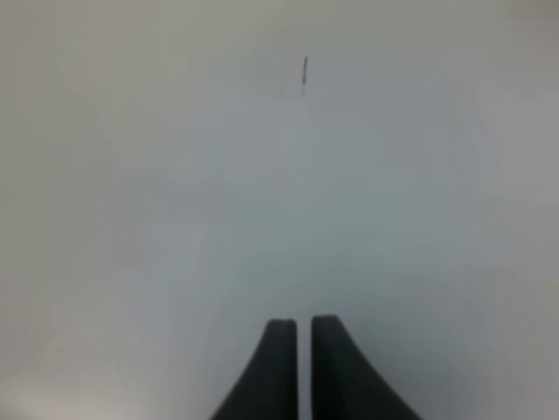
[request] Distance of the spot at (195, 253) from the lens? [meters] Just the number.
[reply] 0.318
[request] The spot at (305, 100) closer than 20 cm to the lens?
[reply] no
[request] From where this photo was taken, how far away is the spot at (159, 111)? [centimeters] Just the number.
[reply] 34.4
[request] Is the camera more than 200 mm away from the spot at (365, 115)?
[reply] yes
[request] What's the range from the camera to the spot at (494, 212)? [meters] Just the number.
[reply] 0.358
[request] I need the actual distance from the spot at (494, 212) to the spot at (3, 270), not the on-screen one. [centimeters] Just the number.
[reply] 30.4
